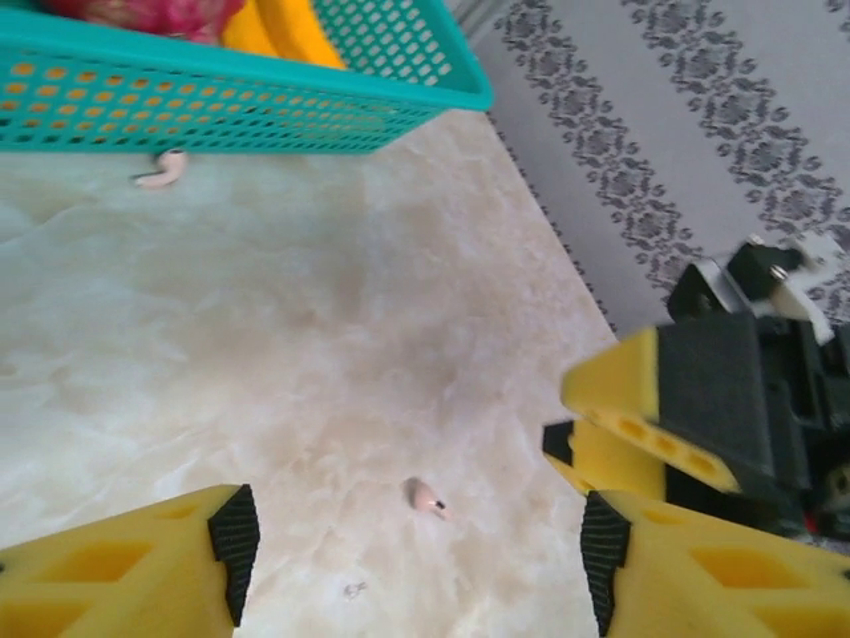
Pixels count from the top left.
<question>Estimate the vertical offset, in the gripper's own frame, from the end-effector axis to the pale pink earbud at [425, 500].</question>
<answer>It's 15.6 cm down in the gripper's frame.</answer>
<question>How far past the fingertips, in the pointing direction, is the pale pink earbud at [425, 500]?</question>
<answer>Something like 16.1 cm.</answer>
